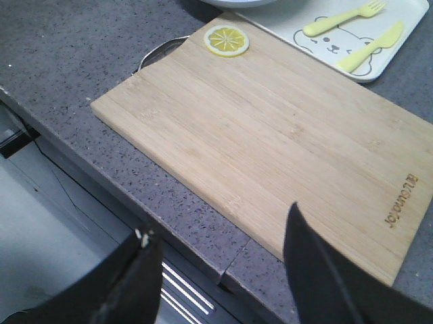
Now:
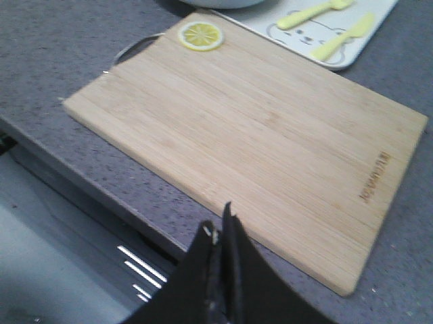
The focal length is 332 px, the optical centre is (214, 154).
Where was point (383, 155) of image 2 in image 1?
[410, 177]
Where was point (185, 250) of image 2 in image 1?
[207, 261]
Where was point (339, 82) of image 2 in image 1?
[367, 95]
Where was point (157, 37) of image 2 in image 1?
[183, 40]
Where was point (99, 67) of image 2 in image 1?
[125, 68]
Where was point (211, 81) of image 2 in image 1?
[237, 89]
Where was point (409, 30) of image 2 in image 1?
out of view
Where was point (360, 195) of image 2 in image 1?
[385, 219]
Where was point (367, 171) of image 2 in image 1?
[394, 193]
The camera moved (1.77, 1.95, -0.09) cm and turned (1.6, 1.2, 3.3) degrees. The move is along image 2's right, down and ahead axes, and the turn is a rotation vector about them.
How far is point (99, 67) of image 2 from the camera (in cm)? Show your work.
Match in image 1: (125, 68)
Lens distortion: small
With the camera's turn undone = (125, 68) rotated by (-1.6, -1.2, -3.3) degrees = (114, 83)
Parallax in y = 83 − 67 = 16 px
Pixels from centre = 83 − 154 = -71 px
Depth = (focal length × move down − pixels from centre × move ahead) / parallax = (332 × 1.95 − (-71) × (-0.09)) / 16 = (647.4 − 6.39) / 16 = 641.01 / 16 = 40.1 cm
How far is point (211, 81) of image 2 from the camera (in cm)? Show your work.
Match in image 1: (237, 89)
Lens distortion: small
With the camera's turn undone = (237, 89) rotated by (-1.6, -1.2, -3.3) degrees = (226, 98)
Parallax in y = 98 − 81 = 17 px
Pixels from centre = 98 − 154 = -56 px
Depth = (focal length × move down − pixels from centre × move ahead) / parallax = (332 × 1.95 − (-56) × (-0.09)) / 17 = (647.4 − 5.04) / 17 = 642.36 / 17 = 37.8 cm
